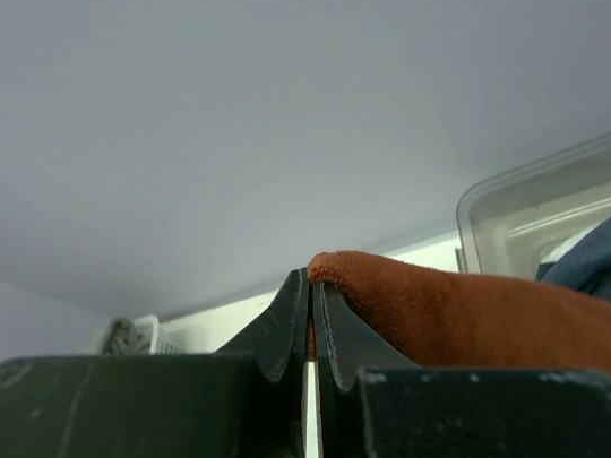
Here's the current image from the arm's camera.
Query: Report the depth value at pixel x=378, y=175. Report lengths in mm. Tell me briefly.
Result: From the viewpoint of this photo, pixel x=378, y=175 is 582 millimeters away.
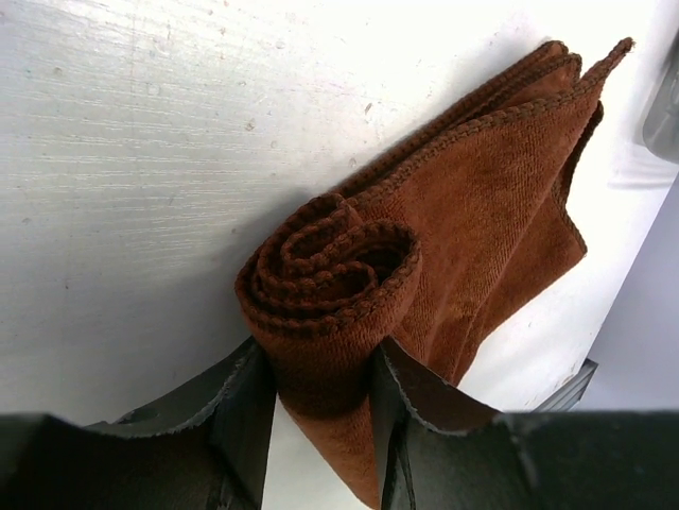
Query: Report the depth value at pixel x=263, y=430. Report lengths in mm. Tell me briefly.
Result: From the viewpoint of this photo, pixel x=263, y=430 is 114 millimeters away.
